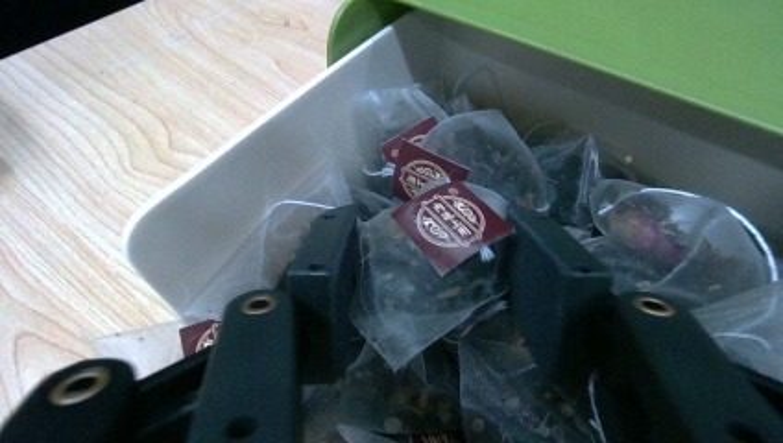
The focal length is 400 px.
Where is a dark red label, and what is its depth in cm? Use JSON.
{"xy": [414, 133], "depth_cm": 12.0}
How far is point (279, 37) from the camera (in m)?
0.339
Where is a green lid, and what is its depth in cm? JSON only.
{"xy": [697, 50], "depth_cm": 9.9}
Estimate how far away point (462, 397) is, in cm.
9.9
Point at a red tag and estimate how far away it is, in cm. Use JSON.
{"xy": [449, 222], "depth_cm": 8.0}
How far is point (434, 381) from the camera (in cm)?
10.1
